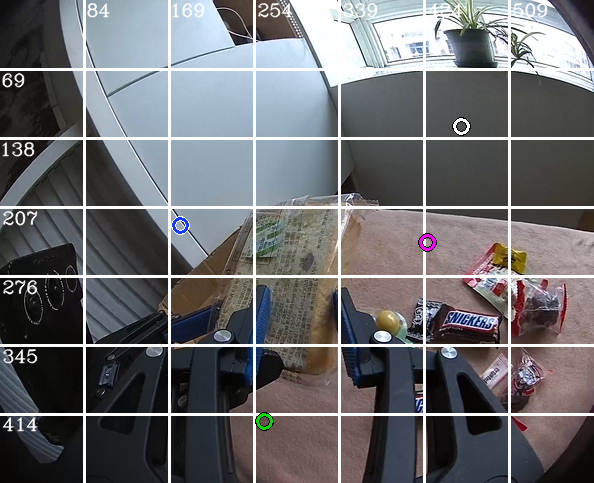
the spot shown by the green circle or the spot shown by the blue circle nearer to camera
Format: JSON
{"estimate": "spot shown by the green circle"}
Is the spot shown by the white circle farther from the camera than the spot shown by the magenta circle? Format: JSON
{"estimate": true}
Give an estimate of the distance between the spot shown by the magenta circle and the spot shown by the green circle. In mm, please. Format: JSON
{"estimate_mm": 295}
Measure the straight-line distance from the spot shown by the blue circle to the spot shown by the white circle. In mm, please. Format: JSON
{"estimate_mm": 749}
